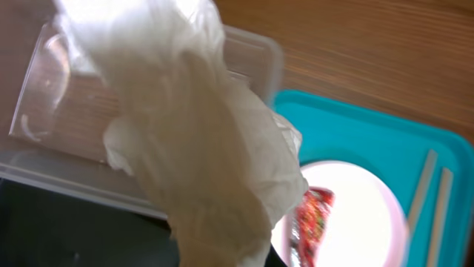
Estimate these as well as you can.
In which lateral direction, left or right, does the chopstick at 446,175 sit relative to the gripper?
Right

What's the remaining forward stroke to the chopstick at 446,175 (millimeters)?
198 mm

